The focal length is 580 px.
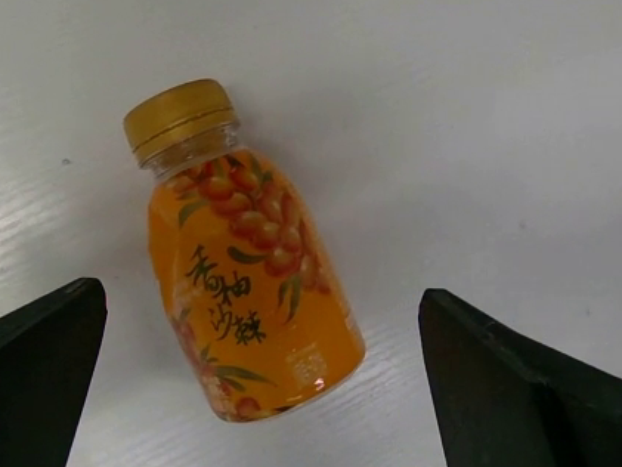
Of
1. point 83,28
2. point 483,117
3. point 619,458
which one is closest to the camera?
point 619,458

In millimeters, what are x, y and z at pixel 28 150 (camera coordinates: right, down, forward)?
(-109, -32, 217)

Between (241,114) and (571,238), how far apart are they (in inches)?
7.24

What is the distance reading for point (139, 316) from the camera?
9.16 inches

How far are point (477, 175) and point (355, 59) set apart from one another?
83mm

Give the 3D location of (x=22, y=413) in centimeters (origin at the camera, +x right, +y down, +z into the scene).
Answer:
(-5.3, 3.3, 10.3)

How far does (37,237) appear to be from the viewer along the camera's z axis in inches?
8.62

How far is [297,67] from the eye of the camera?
25.5 centimetres

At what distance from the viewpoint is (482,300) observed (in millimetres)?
289

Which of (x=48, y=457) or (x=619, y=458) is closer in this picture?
(x=619, y=458)

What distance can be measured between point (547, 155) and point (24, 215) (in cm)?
24.8

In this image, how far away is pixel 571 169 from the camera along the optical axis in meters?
0.308

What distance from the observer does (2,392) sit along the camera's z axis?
96 millimetres

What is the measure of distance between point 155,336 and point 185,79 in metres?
0.107

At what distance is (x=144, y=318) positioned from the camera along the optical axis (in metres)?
0.233

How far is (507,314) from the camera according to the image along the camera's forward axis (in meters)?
0.295

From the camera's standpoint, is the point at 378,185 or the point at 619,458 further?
the point at 378,185

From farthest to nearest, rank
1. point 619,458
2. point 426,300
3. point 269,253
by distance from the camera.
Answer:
point 269,253, point 426,300, point 619,458

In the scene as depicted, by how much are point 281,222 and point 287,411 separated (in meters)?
0.064

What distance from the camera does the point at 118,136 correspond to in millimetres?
229

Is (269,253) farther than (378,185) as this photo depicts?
No

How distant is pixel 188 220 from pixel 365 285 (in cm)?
10.4

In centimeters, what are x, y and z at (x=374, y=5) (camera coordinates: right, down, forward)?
(2.9, -10.5, 26.8)
